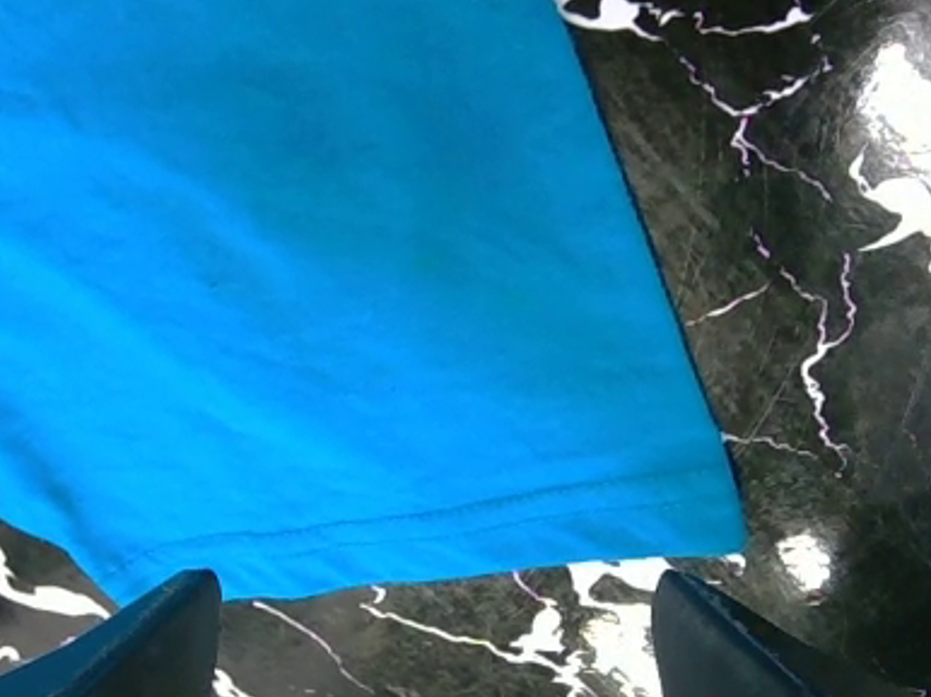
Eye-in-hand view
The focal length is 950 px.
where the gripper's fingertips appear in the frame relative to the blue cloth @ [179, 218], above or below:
below
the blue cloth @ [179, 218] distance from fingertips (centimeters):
8.9
